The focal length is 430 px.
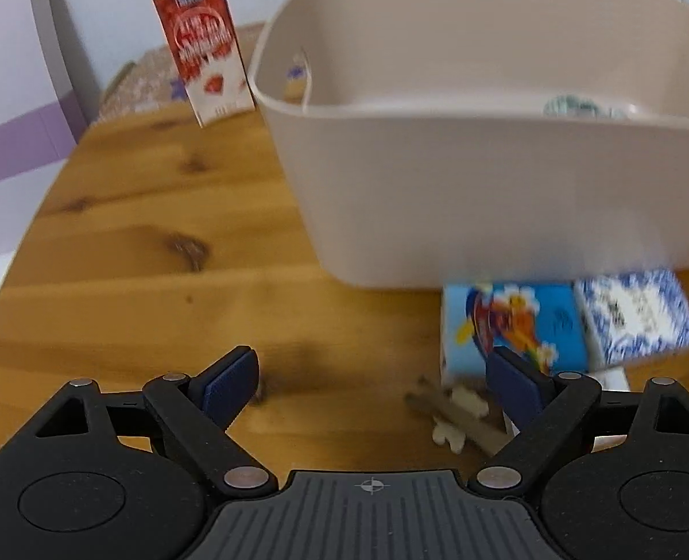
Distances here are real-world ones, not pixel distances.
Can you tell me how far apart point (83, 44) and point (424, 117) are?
0.631m

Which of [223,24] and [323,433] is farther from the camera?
[223,24]

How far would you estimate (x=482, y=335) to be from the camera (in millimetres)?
176

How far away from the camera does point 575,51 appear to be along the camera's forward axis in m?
0.261

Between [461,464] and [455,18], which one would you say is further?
[455,18]

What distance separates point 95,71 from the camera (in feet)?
1.716

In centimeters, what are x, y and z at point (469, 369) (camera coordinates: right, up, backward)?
(5.1, -3.7, -16.9)

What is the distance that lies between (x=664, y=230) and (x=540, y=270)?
6.4 centimetres

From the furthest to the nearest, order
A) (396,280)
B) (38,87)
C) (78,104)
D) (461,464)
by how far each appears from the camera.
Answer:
(78,104)
(38,87)
(396,280)
(461,464)

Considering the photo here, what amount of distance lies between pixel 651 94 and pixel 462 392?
0.968 ft

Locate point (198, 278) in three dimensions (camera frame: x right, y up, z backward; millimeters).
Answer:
(-87, 0, -245)

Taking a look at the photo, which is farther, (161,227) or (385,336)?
(161,227)

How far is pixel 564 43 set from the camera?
0.844ft

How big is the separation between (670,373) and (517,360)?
122 mm

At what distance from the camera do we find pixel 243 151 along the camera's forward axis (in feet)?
1.023

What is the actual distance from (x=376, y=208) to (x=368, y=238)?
2.0 centimetres

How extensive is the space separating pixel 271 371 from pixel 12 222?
70.6cm

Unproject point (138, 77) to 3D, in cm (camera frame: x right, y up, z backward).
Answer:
(-26.1, 24.4, -44.5)

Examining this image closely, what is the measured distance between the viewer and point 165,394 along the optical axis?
0.297 feet

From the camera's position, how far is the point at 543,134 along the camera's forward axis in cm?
11.5

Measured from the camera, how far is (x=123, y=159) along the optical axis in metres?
0.337

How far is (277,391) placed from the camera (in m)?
0.198

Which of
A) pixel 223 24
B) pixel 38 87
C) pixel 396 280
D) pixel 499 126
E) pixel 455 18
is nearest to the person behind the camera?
pixel 499 126
